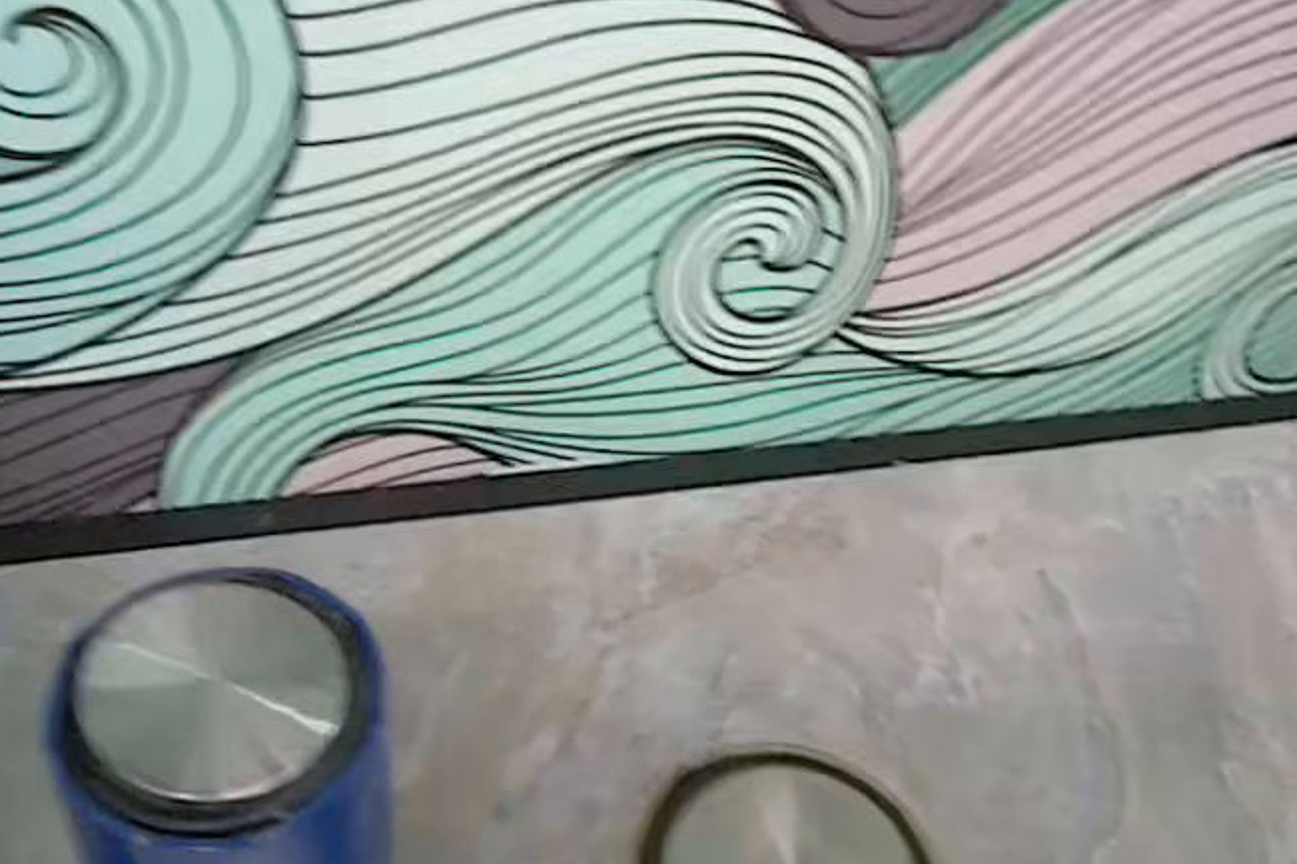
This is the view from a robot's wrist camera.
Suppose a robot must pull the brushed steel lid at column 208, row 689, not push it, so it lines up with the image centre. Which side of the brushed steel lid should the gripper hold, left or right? right
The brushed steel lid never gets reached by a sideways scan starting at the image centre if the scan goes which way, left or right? right
